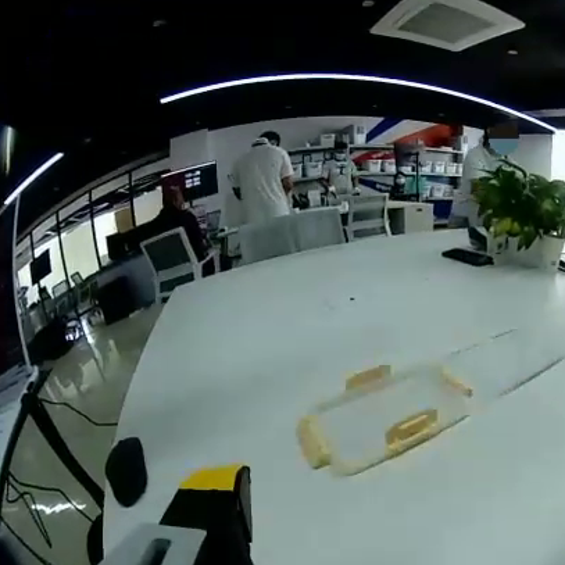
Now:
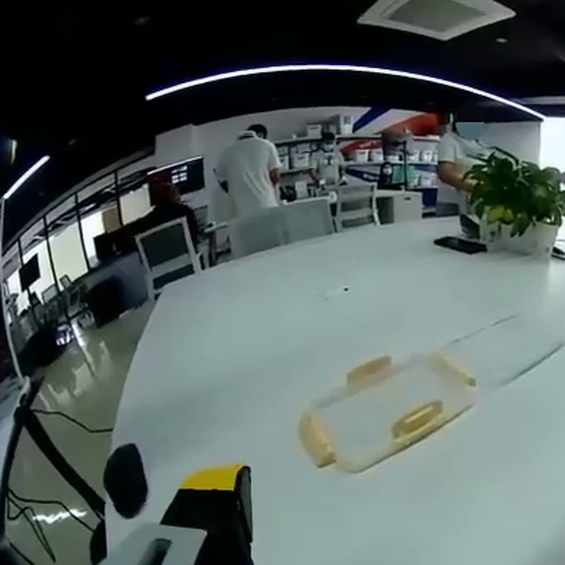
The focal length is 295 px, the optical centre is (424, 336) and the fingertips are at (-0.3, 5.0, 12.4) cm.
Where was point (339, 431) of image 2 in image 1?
[335, 435]
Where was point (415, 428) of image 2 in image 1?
[410, 434]
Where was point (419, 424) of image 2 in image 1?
[414, 431]
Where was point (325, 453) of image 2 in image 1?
[320, 455]
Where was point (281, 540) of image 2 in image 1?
[279, 539]
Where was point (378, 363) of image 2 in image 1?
[377, 371]
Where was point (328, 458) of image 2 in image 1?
[323, 461]
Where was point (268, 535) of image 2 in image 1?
[268, 533]
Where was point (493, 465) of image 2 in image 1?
[486, 474]
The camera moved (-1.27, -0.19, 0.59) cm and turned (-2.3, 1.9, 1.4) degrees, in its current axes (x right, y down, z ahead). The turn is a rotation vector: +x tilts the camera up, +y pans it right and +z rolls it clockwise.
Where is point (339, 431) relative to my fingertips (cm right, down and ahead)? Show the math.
In image 1: (335, 435)
Lens distortion: too large to triangulate
Depth: about 29.0 cm
Right of the camera: about -8.9 cm
Down from the camera: about 10.0 cm
From the fingertips = (right, down, depth) - fingertips = (-8.9, 10.0, 29.0) - (-0.3, 5.0, 12.4) = (-8.6, 5.0, 16.6) cm
Would the fingertips close on that exact spot? no
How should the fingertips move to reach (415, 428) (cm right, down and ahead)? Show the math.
In image 1: (410, 434)
Lens distortion: too large to triangulate
Depth: about 27.7 cm
Right of the camera: about -0.9 cm
Down from the camera: about 8.9 cm
From the fingertips = (right, down, depth) - fingertips = (-0.9, 8.9, 27.7) - (-0.3, 5.0, 12.4) = (-0.6, 3.9, 15.3) cm
Would the fingertips close on that exact spot? no
